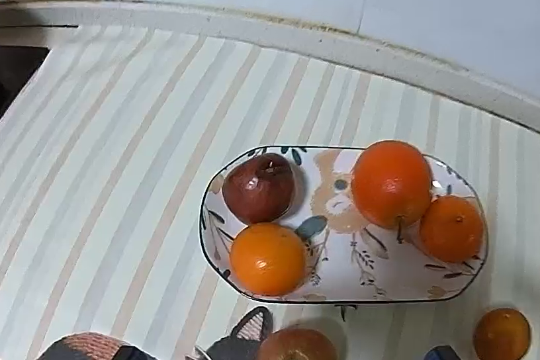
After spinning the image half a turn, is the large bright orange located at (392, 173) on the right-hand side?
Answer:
No.
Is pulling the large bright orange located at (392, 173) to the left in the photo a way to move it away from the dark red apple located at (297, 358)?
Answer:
No.
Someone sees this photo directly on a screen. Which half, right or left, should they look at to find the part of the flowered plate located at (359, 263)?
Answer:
Right.
